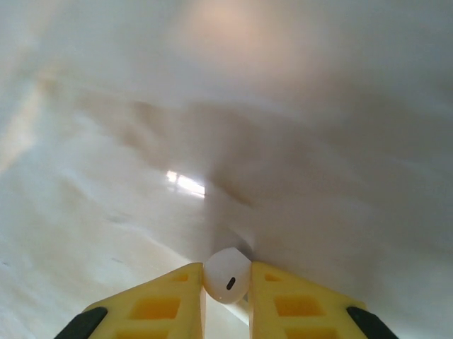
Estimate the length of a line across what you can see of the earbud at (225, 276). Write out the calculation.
Actual size ≈ 1.6 cm
Endpoints: (224, 303), (228, 248)
Size in the image = √((228 − 224)² + (303 − 248)²) = 55 px
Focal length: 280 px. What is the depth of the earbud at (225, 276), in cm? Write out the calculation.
Distance from the camera = focal length × actual size ÷ size in the image = 280 × 1.6 ÷ 55 = 8.1 cm
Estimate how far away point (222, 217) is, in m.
0.088
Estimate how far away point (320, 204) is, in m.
0.077
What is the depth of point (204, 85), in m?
0.074
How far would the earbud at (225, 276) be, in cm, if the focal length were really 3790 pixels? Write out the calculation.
Distance from the camera = focal length × actual size ÷ size in the image = 3790 × 1.6 ÷ 55 = 110.3 cm
